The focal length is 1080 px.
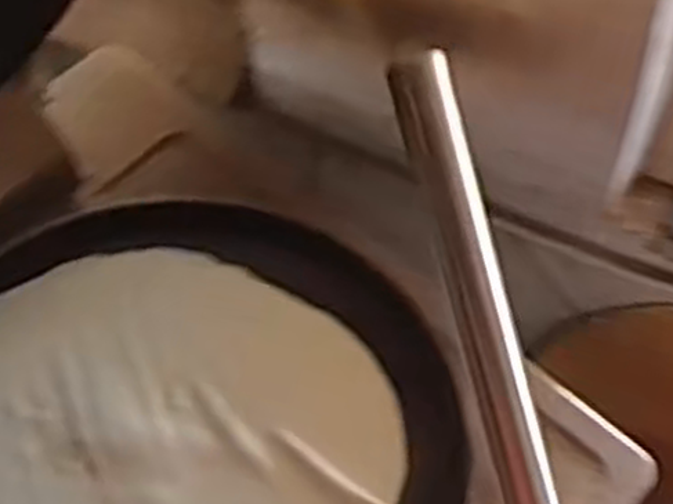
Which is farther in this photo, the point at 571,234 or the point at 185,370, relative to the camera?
the point at 571,234

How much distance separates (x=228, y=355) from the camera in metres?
0.977

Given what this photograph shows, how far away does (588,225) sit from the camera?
1184mm

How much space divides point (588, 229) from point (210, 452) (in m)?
0.499

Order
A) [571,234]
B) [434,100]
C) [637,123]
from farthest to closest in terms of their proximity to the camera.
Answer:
[571,234], [637,123], [434,100]

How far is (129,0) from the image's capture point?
1417 millimetres

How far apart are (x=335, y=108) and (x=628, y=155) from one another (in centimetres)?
35.6

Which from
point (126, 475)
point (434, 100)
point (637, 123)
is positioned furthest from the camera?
point (637, 123)

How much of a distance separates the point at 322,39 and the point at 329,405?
0.450 meters

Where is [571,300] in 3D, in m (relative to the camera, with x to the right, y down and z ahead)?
(0.283, 0.059, 1.291)

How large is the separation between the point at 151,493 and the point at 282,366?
0.159m

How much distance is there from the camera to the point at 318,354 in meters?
0.967

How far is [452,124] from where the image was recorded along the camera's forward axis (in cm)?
56.4

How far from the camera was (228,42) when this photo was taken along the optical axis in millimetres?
1288

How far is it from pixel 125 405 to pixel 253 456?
12.8 cm

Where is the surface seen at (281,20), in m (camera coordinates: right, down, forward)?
(-0.060, -0.252, 1.194)

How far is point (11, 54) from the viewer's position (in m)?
0.949

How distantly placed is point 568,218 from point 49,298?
0.558 meters

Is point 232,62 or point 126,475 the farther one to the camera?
point 232,62

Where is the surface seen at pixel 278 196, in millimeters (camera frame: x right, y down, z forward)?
(-65, -61, 1221)

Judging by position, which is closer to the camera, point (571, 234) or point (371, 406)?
point (371, 406)

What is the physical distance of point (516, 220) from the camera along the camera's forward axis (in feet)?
3.997

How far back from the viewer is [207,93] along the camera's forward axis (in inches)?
51.81
